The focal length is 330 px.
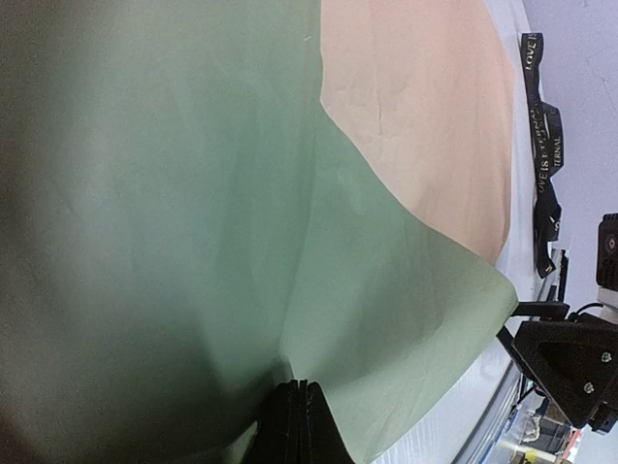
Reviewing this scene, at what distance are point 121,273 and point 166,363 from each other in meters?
0.024

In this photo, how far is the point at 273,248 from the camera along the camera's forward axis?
8.7 centimetres

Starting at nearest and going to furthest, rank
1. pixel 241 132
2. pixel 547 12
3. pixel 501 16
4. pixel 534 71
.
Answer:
pixel 241 132, pixel 501 16, pixel 534 71, pixel 547 12

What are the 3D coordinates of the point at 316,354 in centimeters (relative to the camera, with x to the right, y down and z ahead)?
(0.3, 3.9, 10.1)

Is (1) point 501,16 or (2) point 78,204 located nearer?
(2) point 78,204

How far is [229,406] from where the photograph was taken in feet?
0.268

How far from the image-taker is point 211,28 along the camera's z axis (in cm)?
6.9

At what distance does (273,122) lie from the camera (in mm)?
83

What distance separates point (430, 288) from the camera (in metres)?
0.146

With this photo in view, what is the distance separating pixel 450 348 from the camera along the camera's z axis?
174 millimetres

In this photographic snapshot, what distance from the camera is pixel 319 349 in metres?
0.102

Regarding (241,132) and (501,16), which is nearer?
(241,132)

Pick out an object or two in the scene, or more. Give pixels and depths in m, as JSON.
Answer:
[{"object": "ribbon", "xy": [548, 146], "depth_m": 0.317}]

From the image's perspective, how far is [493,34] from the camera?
0.218 meters

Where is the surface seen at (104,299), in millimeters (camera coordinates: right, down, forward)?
(-43, 14, 59)

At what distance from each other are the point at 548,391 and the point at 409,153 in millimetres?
163

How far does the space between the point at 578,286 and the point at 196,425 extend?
0.708 metres

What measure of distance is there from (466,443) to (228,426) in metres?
0.298
